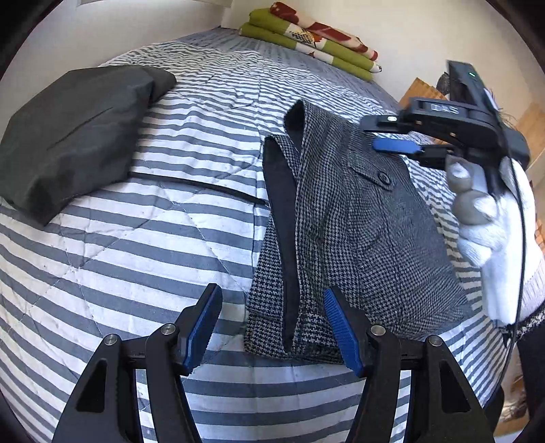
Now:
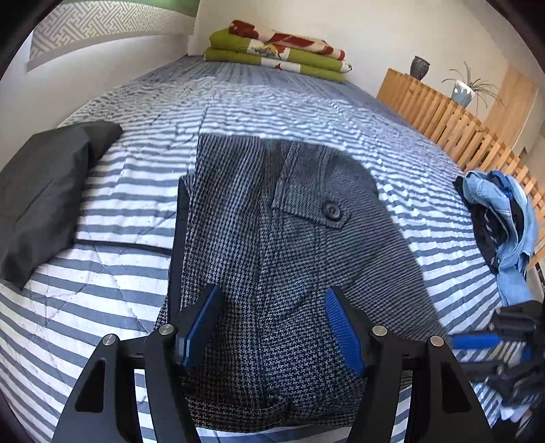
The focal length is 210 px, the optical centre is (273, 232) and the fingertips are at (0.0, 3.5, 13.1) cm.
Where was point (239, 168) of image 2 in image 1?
[330, 131]
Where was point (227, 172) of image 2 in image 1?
[323, 132]
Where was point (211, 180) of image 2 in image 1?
[314, 135]
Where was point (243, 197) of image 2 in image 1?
[333, 152]
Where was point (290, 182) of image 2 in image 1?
[356, 152]
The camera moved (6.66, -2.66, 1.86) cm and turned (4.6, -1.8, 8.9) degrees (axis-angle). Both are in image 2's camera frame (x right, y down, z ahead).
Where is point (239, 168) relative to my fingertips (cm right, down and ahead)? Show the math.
Same point in image 1: (330, 131)
Lens distortion: significant, but it mostly cancels in the depth
Without the rotation = (330, 131) rotated by (-4.6, 1.8, -8.9) degrees = (320, 143)
Parallax in x = 320 - 239 = 81 px
Pixels from centre = 320 - 273 = 47 px
Depth = (focal length · move right - pixels from centre · move ahead) / parallax = (210 · 6.66 - 47 · 1.86) / 81 = (1398.6 - 87.42) / 81 = 1311.18 / 81 = 16.2 cm
Right of the camera ≈ -2.7 cm
Down from the camera ≈ -5.1 cm
From the fingertips = (right, down, depth) - fingertips = (-2.7, -5.1, 16.2) - (0.0, 3.5, 13.1) = (-2.7, -8.6, 3.1) cm
Between the fingers? no
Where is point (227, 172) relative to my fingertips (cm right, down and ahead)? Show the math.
Same point in image 1: (323, 132)
Lens distortion: significant, but it mostly cancels in the depth
Without the rotation = (323, 132) rotated by (-4.6, 1.8, -8.9) degrees = (314, 145)
Parallax in x = 314 - 227 = 87 px
Pixels from centre = 314 - 273 = 41 px
Depth = (focal length · move right - pixels from centre · move ahead) / parallax = (210 · 6.66 - 41 · 1.86) / 87 = (1398.6 - 76.26) / 87 = 1322.34 / 87 = 15.2 cm
Right of the camera ≈ -3.5 cm
Down from the camera ≈ -4.5 cm
From the fingertips = (right, down, depth) - fingertips = (-3.5, -4.5, 15.2) - (0.0, 3.5, 13.1) = (-3.5, -8.0, 2.1) cm
Between the fingers? no
